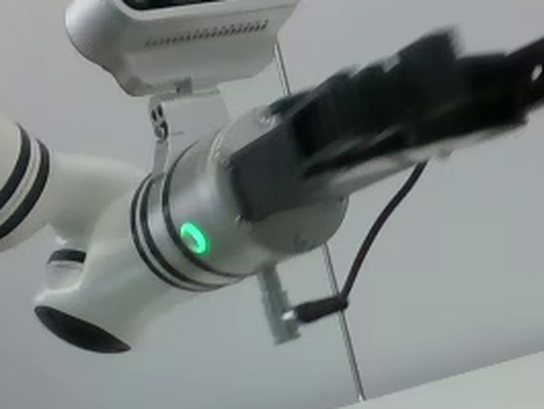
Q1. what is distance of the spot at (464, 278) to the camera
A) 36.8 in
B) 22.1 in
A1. A

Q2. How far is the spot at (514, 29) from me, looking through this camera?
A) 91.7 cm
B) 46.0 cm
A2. A

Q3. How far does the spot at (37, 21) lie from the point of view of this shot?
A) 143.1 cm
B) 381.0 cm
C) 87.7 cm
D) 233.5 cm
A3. C

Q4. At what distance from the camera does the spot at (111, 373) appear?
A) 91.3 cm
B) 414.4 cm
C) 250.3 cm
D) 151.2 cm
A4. A

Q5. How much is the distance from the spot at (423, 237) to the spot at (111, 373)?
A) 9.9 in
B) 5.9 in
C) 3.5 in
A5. A

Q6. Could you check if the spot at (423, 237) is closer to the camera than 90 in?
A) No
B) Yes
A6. B

